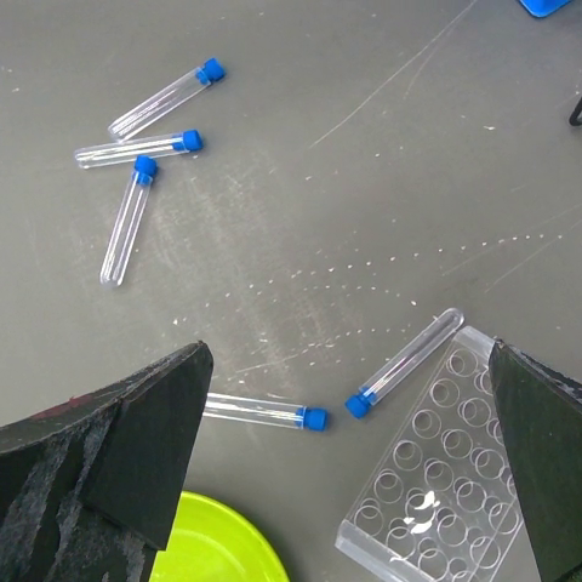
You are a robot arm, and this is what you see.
hmm, the lime-green plate at <214, 546>... left of my hand or right? Answer in JSON.
=> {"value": "left"}
How much more must the gripper move forward for its fingers to be level with the blue cap at <314, 417>, in mm? A rough figure will do. Answer in JSON.
=> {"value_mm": 41}
Depth reading at the lime-green plate at <214, 546>, in mm? A rough figure will do. Answer in JSON.
=> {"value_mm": 264}
gripper to the blue cap at <314, 417>: go left or go right? Answer in JSON.
=> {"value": "left"}
